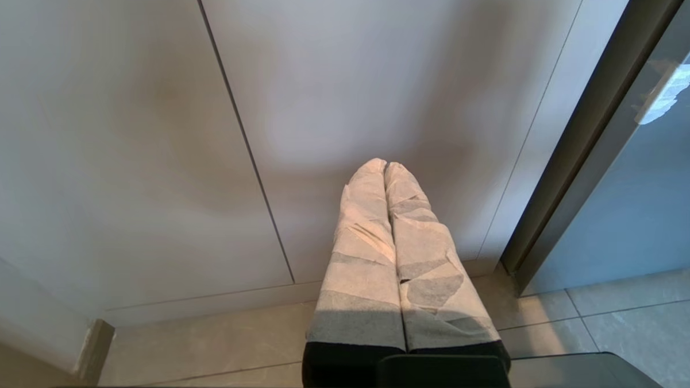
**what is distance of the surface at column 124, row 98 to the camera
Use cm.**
approximately 45.8 cm

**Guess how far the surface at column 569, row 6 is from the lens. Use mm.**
approximately 462 mm

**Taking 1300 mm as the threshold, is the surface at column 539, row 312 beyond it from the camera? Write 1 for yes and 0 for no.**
0

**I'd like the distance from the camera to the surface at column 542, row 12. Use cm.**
approximately 46.3 cm

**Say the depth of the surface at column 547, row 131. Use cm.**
approximately 63.3 cm

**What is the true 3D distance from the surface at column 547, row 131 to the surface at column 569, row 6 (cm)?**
approximately 22.2 cm

